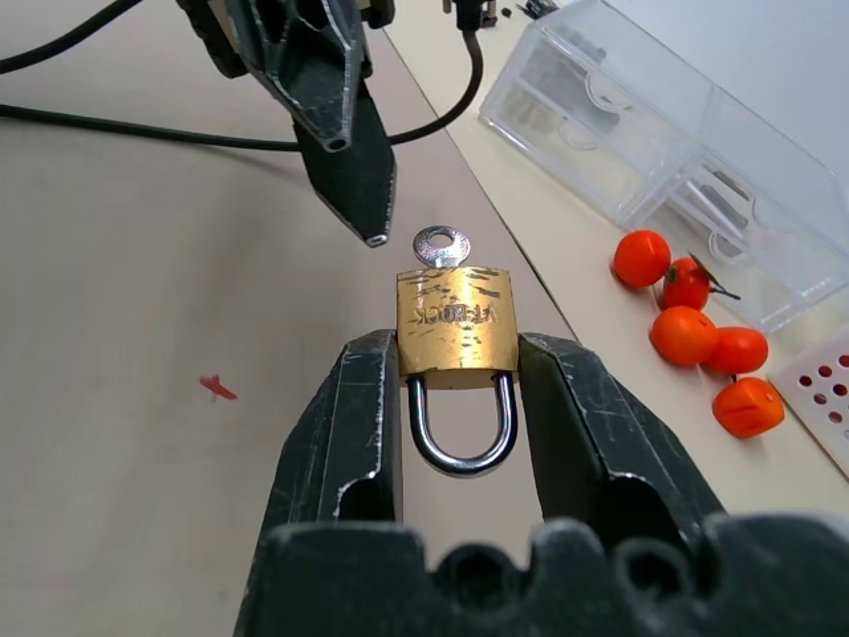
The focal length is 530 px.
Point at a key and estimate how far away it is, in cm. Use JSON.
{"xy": [441, 247], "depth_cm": 12.0}
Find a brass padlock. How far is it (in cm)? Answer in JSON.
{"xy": [457, 324], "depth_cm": 10.4}
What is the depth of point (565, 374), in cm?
7.8
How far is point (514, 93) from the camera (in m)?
0.431
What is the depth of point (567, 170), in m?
0.442
